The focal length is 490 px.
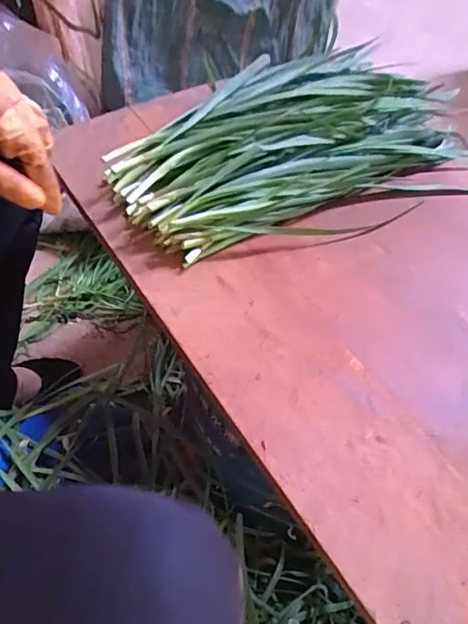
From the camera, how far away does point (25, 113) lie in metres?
0.382

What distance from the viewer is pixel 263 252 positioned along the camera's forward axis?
47.7 centimetres

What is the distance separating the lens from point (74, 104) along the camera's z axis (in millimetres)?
879

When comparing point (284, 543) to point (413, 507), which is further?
point (284, 543)

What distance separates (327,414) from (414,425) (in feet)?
0.214

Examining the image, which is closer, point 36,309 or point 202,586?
point 202,586

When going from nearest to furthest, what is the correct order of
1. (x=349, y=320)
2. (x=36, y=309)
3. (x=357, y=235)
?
1. (x=349, y=320)
2. (x=357, y=235)
3. (x=36, y=309)

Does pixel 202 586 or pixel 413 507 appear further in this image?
pixel 413 507

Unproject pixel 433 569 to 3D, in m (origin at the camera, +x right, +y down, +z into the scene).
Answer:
(0.130, 0.168, 0.313)

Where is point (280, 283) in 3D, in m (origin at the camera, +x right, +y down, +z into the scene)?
(0.040, -0.023, 0.454)

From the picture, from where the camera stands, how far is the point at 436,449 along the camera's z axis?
36.5cm

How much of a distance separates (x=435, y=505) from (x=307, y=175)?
32.0 cm

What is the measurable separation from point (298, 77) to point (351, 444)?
1.423ft

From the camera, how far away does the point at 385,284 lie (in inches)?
18.26

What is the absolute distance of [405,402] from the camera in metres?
0.385

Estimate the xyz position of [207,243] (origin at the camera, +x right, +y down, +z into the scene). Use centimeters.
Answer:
(-2.5, -5.9, 46.0)

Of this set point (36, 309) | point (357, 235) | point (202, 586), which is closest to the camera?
point (202, 586)

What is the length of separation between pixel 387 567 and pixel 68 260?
0.764 m

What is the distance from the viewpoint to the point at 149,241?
1.538 feet

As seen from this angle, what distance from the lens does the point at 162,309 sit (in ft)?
1.411

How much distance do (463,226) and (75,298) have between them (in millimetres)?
604

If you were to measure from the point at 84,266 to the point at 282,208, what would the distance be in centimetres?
52.0

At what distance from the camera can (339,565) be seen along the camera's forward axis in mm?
315
